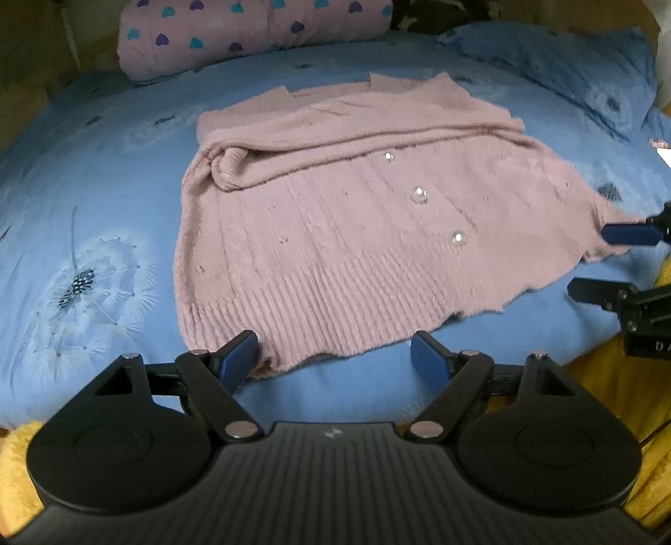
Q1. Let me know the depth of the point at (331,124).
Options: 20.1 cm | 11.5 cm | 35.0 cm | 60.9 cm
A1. 35.0 cm

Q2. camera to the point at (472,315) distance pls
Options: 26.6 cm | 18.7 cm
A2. 18.7 cm

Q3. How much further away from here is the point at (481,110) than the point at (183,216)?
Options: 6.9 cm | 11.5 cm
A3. 11.5 cm

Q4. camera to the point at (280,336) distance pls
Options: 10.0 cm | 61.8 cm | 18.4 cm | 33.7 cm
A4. 18.4 cm

